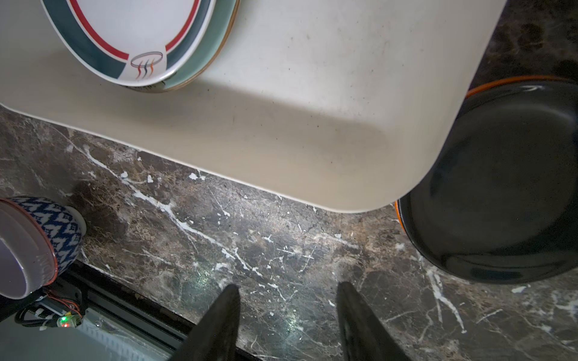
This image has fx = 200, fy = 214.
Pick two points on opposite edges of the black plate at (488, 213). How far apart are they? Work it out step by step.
Actual size ≈ 14.7 cm
Opposite edges: (488, 90), (488, 282)
Size in the image = 282 - 90 = 192 px
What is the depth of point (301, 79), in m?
0.183
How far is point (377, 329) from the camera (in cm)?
6.5
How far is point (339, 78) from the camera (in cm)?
17.6
